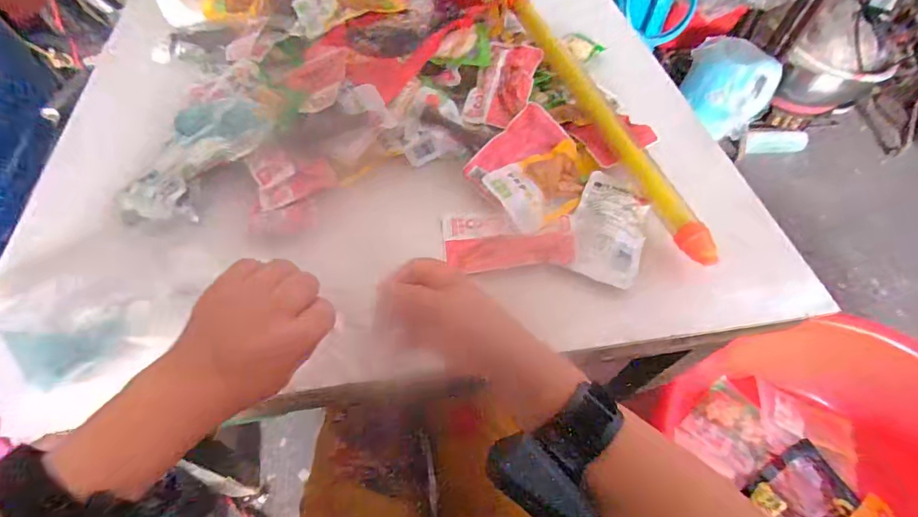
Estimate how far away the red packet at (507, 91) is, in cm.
55.4
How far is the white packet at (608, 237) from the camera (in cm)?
46.6
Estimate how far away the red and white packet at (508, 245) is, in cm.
45.7
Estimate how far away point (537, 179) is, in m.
0.480
